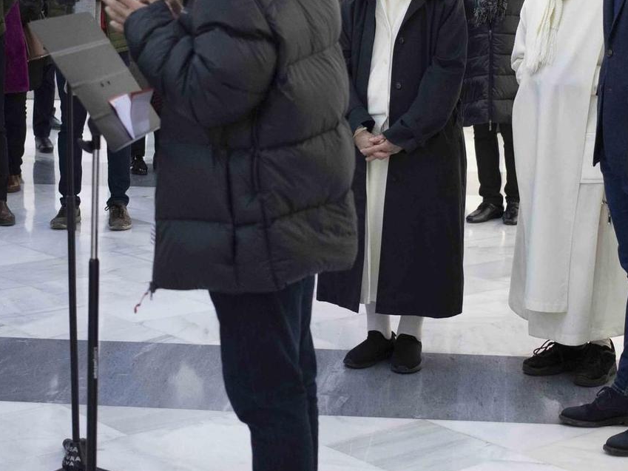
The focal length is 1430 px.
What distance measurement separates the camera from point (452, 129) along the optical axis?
18.3ft

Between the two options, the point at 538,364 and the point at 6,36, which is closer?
the point at 538,364

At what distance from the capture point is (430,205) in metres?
5.55

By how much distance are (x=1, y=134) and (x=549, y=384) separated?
4310 mm

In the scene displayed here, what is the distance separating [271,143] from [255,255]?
0.88 ft

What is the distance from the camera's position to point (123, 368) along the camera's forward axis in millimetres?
5806

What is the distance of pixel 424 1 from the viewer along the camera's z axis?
210 inches

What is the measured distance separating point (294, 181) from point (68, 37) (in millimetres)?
646

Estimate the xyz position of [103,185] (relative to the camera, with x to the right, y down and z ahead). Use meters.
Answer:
(-1.50, -0.36, 10.20)

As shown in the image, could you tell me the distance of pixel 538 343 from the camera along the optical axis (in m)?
6.31

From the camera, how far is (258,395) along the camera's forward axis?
3586mm

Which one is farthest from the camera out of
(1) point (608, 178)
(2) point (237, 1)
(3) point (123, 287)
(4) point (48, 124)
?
(4) point (48, 124)

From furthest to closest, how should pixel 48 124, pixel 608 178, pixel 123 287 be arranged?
pixel 48 124, pixel 123 287, pixel 608 178

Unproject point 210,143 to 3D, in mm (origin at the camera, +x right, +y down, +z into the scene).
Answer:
(-248, -220, 3416)

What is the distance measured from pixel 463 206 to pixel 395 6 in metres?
0.81

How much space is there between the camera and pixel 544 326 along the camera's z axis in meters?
5.65

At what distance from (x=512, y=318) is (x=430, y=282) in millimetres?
1266

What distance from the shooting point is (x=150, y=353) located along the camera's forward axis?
6031 millimetres

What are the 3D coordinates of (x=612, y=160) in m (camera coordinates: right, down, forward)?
(1.01, -0.25, 4.82)

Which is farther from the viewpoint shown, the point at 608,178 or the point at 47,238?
the point at 47,238

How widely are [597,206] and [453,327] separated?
130cm

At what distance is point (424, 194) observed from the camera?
554 cm

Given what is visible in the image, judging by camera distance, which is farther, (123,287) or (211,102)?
(123,287)
